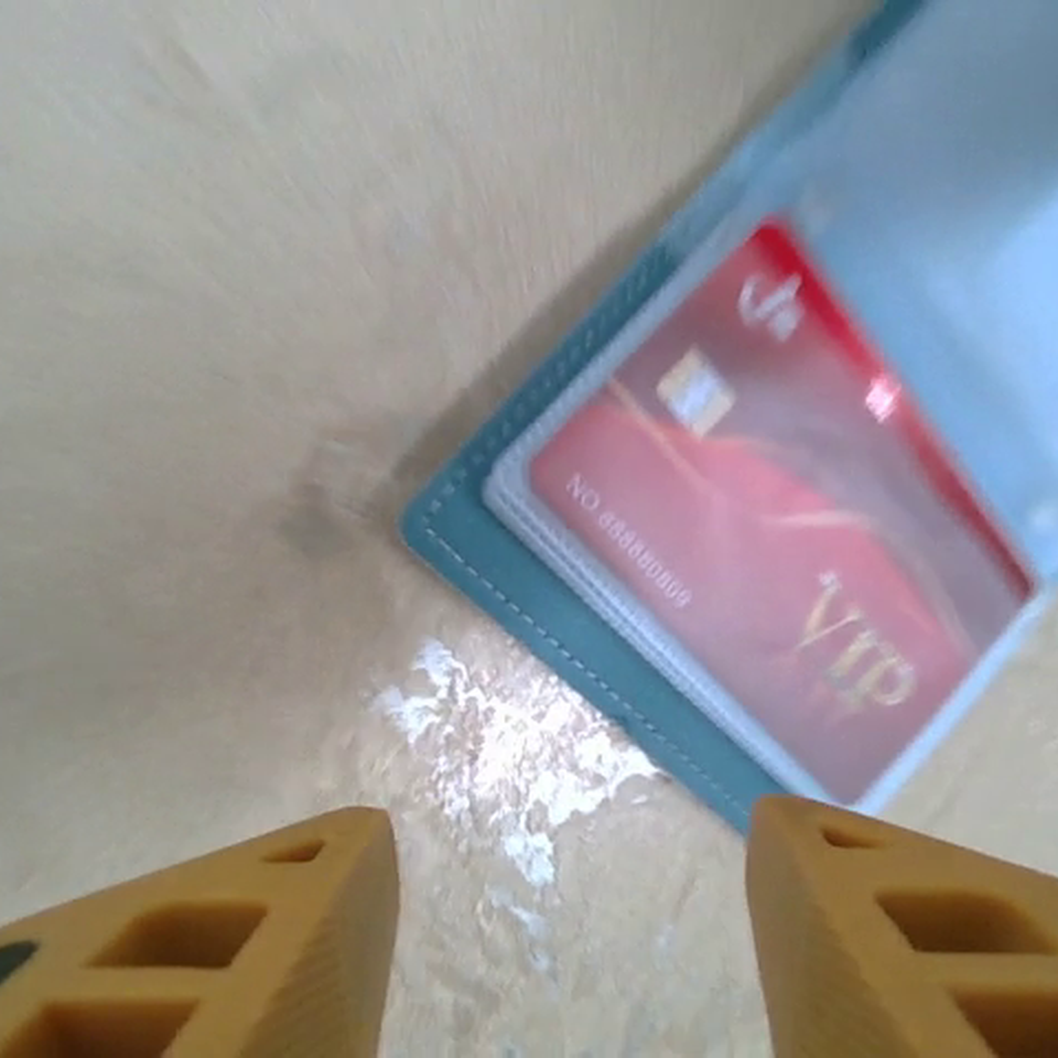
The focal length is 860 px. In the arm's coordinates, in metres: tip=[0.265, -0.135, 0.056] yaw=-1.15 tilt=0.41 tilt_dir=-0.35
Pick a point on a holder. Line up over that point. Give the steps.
Holder: at (452, 536)
Spot straight below the gripper: (481, 691)
Offset right in the picture ≈ -0.005 m
Offset up in the picture ≈ 0.026 m
Picture right, in the arm's axes = (cos(yaw), sin(yaw)) = (cos(-1.15), sin(-1.15)) = (0.408, -0.913)
Picture up, in the arm's axes = (-sin(yaw), cos(yaw)) = (0.913, 0.408)
Move = offset right × picture right + offset up × picture up = -0.005 × (0.408, -0.913) + 0.026 × (0.913, 0.408) = (0.022, 0.015) m
Goal = tip + move = (0.265, -0.135) + (0.022, 0.015) = (0.287, -0.120) m
Distance to move = √(0.022² + 0.015²) = 0.027 m
Already lined up (within 0.02 m)? 0.027 ≥ 0.02, so no
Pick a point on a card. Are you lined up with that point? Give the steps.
Card: at (776, 574)
Spot straight below the gripper: (481, 691)
Offset right in the picture ≈ 0.045 m
Offset up in the picture ≈ 0.019 m
Picture right, in the arm's axes = (cos(yaw), sin(yaw)) = (cos(-1.15), sin(-1.15)) = (0.408, -0.913)
Picture up, in the arm's axes = (-sin(yaw), cos(yaw)) = (0.913, 0.408)
Move = offset right × picture right + offset up × picture up = 0.045 × (0.408, -0.913) + 0.019 × (0.913, 0.408) = (0.036, -0.033) m
Goal = tip + move = (0.265, -0.135) + (0.036, -0.033) = (0.301, -0.168) m
Distance to move = √(0.036² + (-0.033)²) = 0.049 m
Lined up (within 0.02 m)? 0.049 ≥ 0.02, so no
